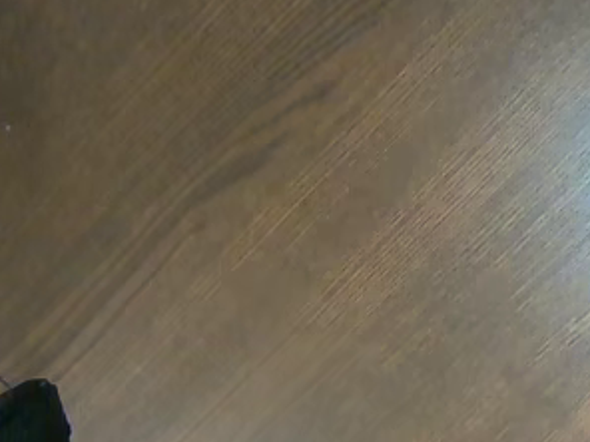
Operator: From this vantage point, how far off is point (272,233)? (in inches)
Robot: 13.5
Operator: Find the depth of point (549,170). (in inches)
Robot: 12.7
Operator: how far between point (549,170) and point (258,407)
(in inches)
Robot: 7.9
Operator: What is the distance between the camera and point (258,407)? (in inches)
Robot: 14.3
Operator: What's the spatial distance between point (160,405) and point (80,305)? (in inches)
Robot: 2.7
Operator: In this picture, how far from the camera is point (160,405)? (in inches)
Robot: 14.5
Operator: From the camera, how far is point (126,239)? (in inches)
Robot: 13.8
